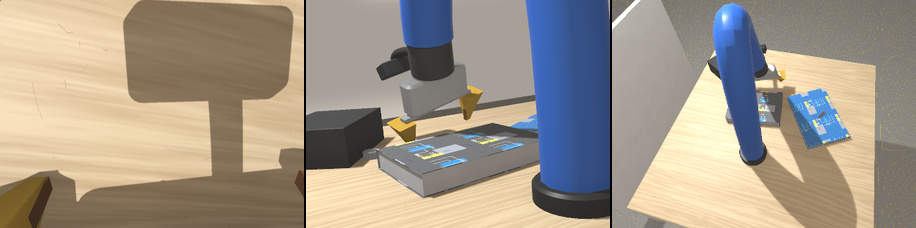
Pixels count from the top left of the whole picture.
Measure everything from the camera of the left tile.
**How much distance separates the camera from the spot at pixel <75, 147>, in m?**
That's 0.119 meters.

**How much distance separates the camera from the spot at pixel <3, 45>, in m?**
That's 0.102 meters.

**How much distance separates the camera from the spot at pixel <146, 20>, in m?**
That's 0.110 meters.

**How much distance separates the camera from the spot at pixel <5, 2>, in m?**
That's 0.098 meters.

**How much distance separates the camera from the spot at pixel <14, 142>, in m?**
That's 0.113 meters.

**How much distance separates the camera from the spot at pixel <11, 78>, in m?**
That's 0.106 meters.

